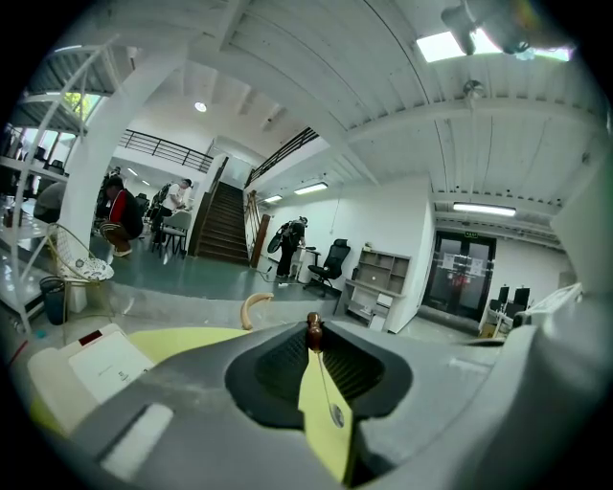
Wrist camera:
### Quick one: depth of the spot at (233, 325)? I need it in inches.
51.9 inches

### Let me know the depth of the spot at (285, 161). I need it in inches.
120.5 inches

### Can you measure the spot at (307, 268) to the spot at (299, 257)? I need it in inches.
20.6 inches

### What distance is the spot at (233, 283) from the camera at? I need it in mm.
1783 millimetres

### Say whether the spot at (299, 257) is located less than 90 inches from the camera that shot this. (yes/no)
no

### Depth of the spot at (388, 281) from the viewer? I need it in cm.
208.4 centimetres

